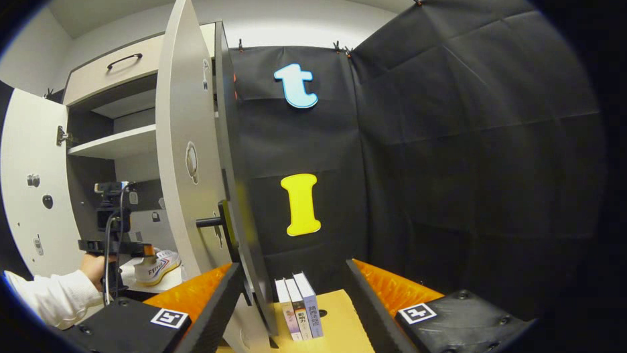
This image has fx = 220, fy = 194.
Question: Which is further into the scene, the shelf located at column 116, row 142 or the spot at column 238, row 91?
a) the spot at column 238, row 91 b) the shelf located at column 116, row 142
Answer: a

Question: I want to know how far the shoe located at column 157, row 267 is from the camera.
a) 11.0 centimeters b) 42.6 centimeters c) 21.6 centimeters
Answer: b

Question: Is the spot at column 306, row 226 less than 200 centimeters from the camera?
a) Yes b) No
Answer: a

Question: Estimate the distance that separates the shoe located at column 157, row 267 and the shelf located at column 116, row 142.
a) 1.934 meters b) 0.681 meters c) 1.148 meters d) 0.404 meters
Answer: d

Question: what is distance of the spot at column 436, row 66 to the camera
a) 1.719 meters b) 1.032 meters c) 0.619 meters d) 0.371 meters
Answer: c

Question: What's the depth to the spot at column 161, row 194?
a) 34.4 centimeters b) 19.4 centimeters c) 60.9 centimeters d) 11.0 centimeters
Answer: c

